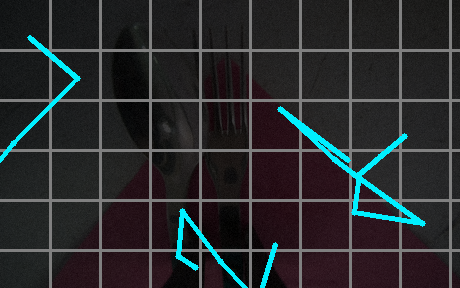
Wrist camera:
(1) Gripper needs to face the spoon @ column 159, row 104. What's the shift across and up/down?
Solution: 2.6 cm left, 7.1 cm up
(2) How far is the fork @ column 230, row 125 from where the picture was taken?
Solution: 8.4 cm
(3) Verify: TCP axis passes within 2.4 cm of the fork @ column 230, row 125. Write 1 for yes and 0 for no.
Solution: 0
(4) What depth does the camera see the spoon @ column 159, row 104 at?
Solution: 6.6 cm
